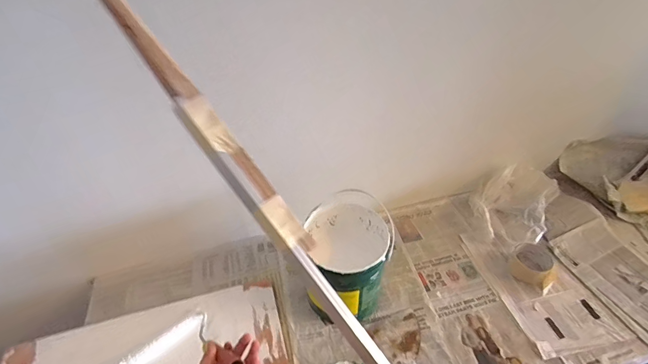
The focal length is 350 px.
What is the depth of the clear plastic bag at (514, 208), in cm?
90.0
